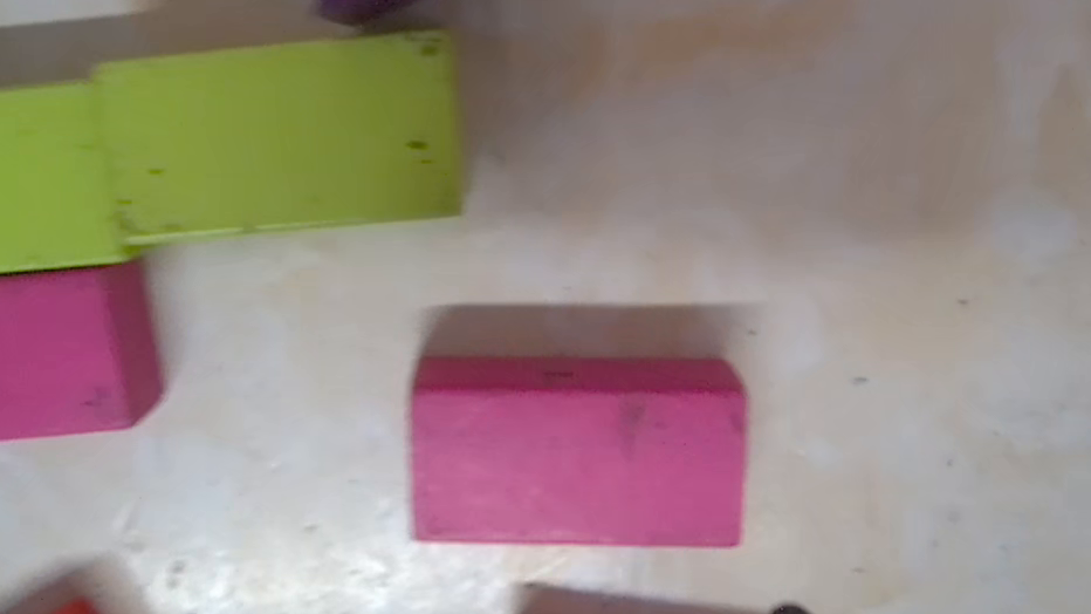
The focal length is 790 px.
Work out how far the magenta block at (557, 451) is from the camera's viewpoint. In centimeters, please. Around 13.9 cm
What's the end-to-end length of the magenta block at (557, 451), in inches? Around 2.3 in
